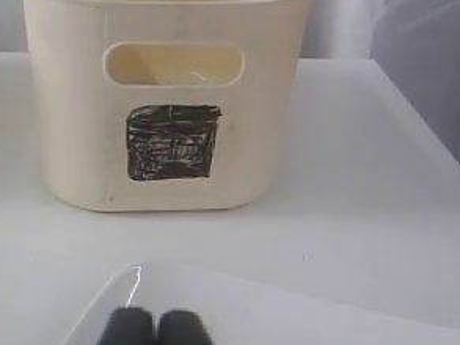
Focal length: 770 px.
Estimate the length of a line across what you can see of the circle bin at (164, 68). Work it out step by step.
Actual size: about 14.2 cm
Edges: (32, 59), (297, 59)
Size in the image = 297 - 32 = 265 px
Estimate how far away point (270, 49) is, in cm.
40.2
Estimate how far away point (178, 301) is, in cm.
38.6
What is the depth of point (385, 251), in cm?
44.2
